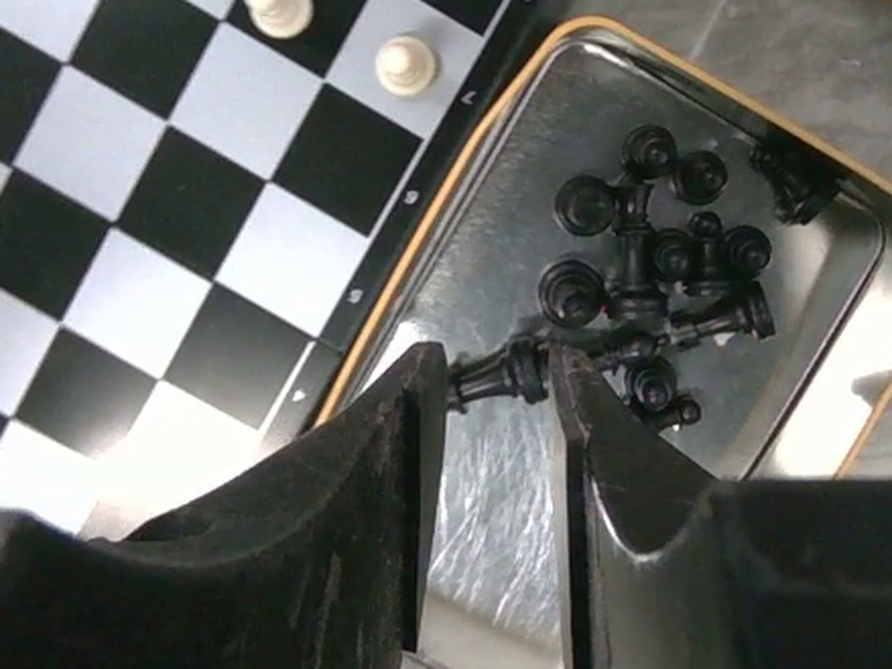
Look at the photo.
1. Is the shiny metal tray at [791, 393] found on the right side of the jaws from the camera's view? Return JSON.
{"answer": true}
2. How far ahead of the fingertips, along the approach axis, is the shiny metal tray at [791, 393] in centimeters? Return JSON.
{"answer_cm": 5.8}
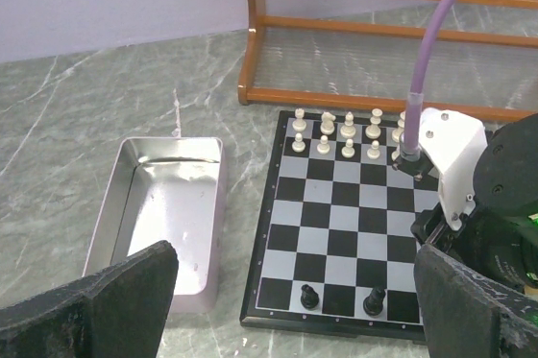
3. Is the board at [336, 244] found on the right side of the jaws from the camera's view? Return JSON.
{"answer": true}
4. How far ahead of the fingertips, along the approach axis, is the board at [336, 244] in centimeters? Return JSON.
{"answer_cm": 16.3}
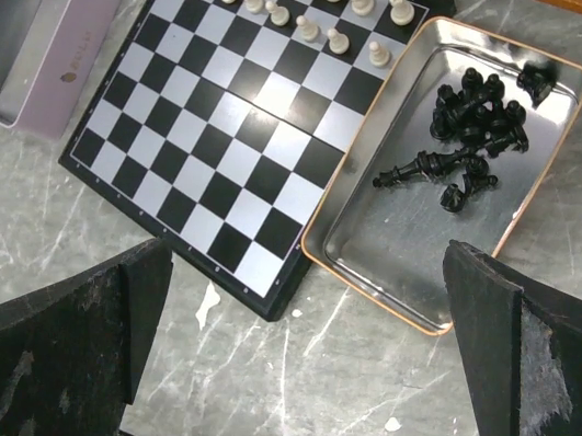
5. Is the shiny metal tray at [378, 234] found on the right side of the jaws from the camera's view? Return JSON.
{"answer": true}
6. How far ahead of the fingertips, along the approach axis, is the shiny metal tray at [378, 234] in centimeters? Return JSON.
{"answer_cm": 12.8}
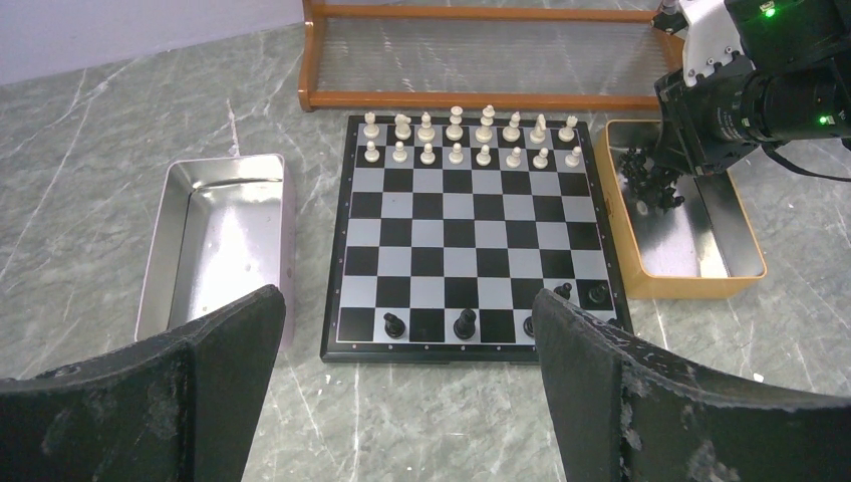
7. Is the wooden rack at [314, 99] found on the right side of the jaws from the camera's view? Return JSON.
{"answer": false}
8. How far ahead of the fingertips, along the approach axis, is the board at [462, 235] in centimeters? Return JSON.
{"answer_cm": 20.0}
